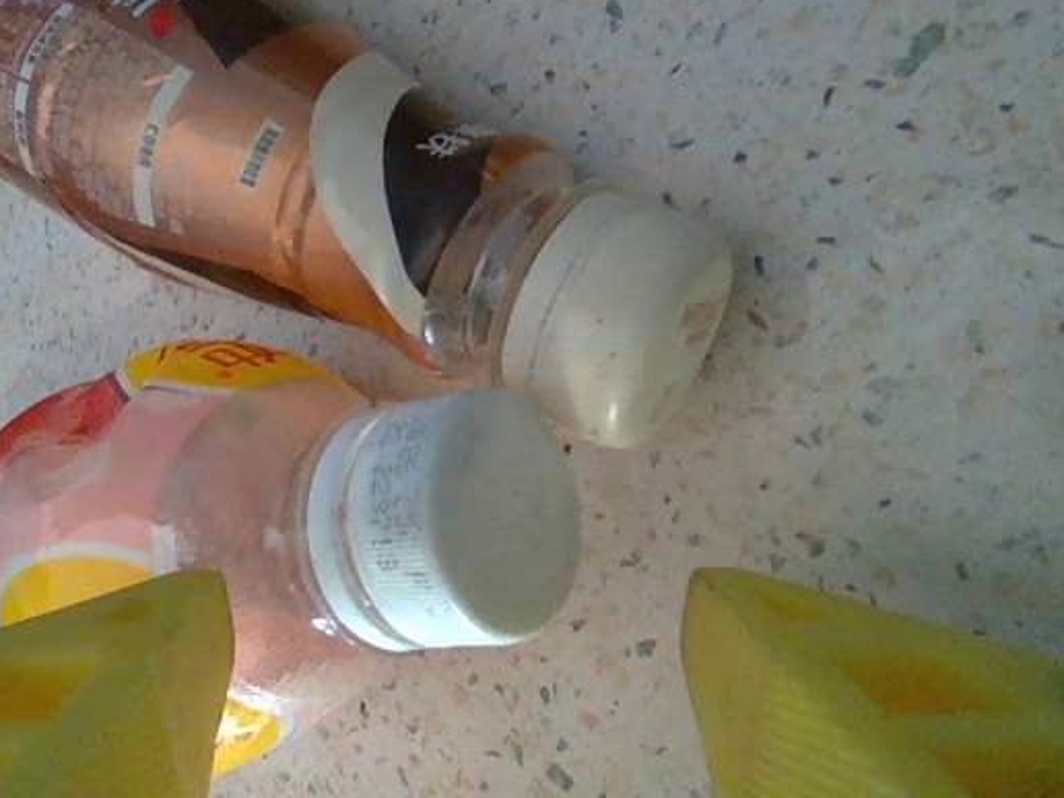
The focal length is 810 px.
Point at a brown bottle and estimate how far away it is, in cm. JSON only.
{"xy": [178, 102], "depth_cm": 12.2}
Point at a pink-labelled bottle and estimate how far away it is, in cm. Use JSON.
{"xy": [370, 530], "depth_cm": 8.9}
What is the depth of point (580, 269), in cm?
9.7
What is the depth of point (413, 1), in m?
0.16
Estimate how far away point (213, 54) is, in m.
0.12
